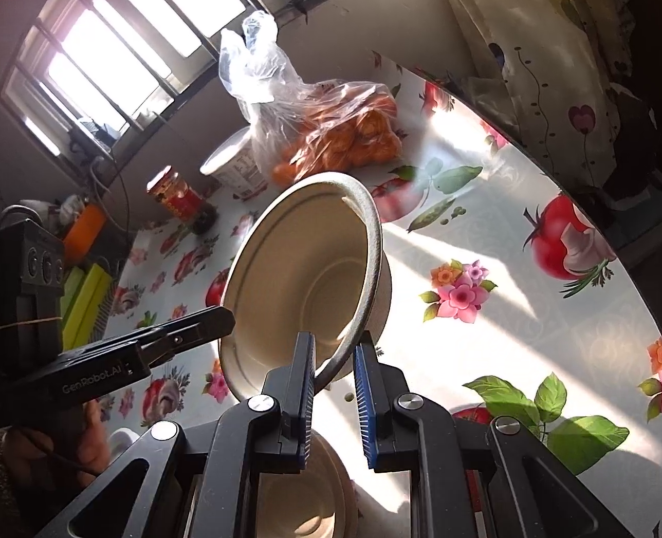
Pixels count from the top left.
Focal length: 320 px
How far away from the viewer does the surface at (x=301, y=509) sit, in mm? 181 millimetres
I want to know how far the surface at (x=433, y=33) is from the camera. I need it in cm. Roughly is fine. 49 centimetres
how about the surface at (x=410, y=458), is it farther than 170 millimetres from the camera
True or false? false
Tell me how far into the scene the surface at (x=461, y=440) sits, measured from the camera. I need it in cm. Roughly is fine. 7 centimetres
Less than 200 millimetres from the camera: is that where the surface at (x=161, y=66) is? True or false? false
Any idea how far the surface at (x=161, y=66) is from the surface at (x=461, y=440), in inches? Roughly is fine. 34 inches
